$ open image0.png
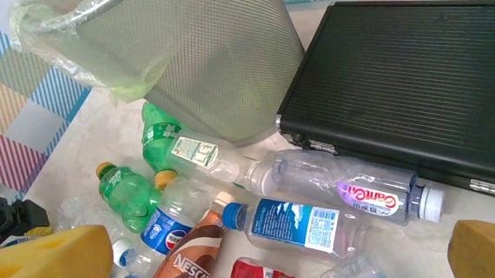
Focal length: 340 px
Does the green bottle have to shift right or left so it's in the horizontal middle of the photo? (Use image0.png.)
right
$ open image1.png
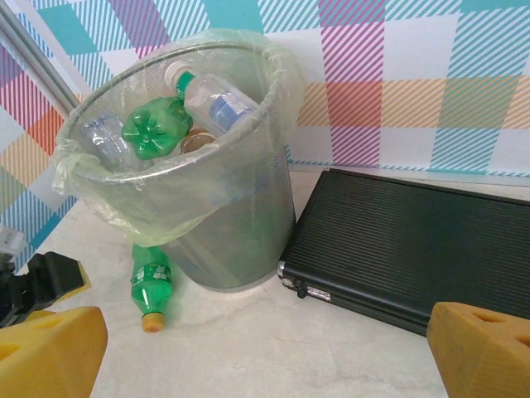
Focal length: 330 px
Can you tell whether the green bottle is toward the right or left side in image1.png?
left
